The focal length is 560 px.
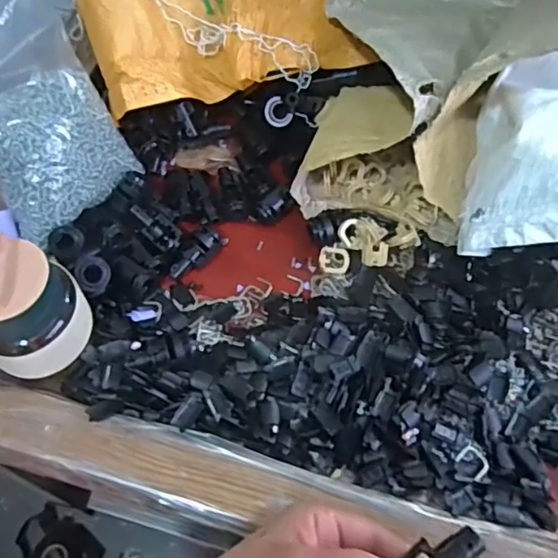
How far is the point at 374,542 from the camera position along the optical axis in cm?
30.1

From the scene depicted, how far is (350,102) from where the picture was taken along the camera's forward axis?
513mm

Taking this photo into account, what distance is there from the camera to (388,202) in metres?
0.49

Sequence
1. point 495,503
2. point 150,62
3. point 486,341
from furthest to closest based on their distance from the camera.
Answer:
point 150,62
point 486,341
point 495,503

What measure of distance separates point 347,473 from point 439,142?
281 mm

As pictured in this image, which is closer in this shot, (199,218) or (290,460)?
(290,460)

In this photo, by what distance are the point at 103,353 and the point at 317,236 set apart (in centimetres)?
19.9

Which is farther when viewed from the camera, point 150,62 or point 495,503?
point 150,62

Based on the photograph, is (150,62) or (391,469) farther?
(150,62)

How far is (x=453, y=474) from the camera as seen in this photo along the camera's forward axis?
40.7 cm

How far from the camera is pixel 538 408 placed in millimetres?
422

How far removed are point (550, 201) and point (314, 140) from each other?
0.620 feet

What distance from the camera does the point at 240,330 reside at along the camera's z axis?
0.45 m

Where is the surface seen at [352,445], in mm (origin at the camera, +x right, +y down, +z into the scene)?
(51, 116, 416)

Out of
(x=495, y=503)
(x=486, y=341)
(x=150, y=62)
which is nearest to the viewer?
(x=495, y=503)

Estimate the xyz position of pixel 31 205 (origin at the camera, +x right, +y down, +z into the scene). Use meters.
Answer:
(-0.198, -0.059, 0.432)

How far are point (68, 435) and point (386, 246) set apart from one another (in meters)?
0.28

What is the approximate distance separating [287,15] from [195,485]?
0.39 m

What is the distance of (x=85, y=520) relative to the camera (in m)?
1.02

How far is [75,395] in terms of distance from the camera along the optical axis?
413mm

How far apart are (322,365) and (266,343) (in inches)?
1.78

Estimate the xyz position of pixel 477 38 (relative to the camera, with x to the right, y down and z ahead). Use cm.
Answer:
(16.3, -19.8, 46.1)

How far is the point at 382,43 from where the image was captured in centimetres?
44.9
